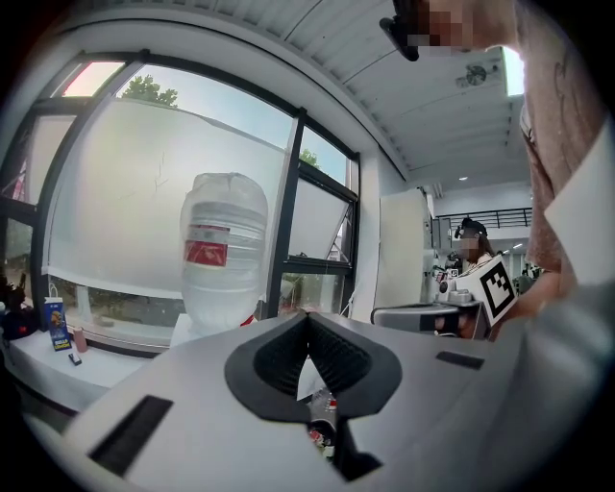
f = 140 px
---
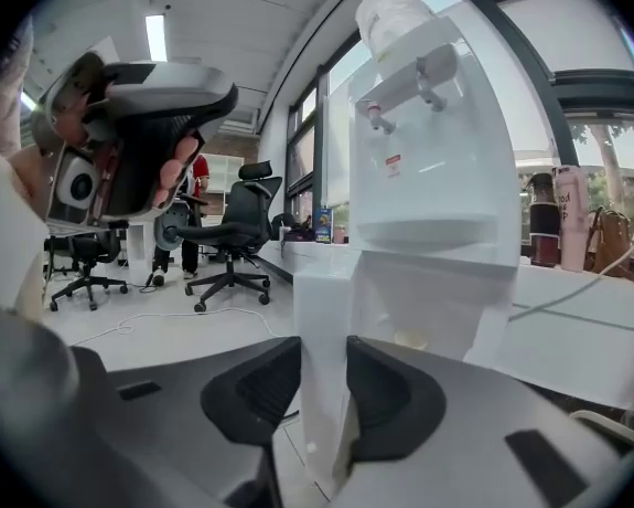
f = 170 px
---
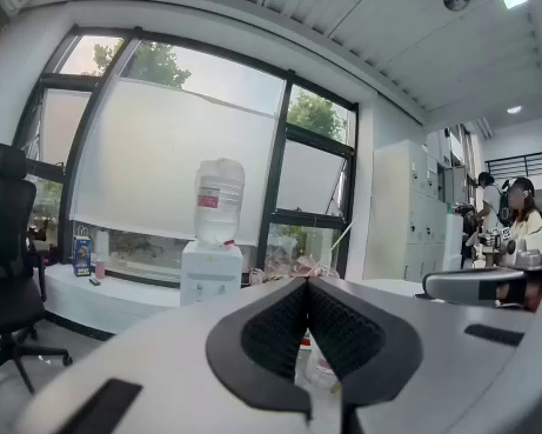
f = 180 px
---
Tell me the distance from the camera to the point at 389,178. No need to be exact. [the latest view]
Roughly 132 cm.
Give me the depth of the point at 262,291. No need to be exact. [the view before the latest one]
Somewhere near 103 cm.
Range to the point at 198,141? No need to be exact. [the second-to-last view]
9 cm from the camera.
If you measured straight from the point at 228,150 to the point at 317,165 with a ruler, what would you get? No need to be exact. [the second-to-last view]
236 cm or so.
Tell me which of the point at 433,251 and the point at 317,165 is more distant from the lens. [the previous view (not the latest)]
The point at 317,165 is further away.
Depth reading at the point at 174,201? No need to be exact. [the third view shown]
Maybe 137 cm.
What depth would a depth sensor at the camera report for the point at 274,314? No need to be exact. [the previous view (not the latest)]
91 cm.
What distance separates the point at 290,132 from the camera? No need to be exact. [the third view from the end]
I'd say 116 cm.
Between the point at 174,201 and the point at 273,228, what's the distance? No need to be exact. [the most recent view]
Close to 89 cm.
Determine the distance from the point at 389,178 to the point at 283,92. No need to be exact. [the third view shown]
It's about 132 cm.
